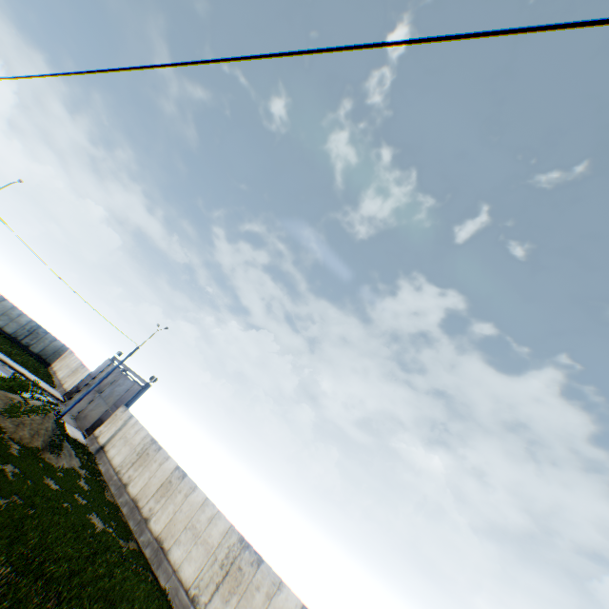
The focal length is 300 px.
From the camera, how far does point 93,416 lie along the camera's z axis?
27.5 metres

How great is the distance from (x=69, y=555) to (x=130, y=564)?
3.38 metres

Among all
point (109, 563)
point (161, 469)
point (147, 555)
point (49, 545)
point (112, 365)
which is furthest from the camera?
point (112, 365)

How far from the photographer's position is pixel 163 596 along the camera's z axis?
1313 centimetres

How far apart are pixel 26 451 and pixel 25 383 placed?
4685 mm

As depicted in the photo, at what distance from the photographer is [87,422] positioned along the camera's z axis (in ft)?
88.9

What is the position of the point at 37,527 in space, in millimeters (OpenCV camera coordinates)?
(-9813, 8204, 11195)

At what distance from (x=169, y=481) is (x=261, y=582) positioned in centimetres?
858

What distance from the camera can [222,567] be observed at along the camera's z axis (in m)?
13.6

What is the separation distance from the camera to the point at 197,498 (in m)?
16.8

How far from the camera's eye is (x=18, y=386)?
59.3 feet

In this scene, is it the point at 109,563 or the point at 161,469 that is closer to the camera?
the point at 109,563

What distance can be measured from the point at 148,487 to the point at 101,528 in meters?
3.90

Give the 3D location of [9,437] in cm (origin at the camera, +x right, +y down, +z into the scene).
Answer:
(-1517, 684, 1568)

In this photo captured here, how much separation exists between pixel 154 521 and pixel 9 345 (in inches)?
1227

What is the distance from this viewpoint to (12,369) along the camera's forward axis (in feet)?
92.4

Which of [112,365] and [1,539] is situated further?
[112,365]

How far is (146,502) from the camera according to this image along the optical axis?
705 inches

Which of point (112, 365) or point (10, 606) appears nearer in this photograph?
point (10, 606)

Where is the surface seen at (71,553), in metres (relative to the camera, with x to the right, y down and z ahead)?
(-8.60, 9.20, 11.26)

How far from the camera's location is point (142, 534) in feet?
53.9

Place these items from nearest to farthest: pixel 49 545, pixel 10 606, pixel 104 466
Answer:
pixel 10 606
pixel 49 545
pixel 104 466

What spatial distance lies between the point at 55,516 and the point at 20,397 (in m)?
10.0
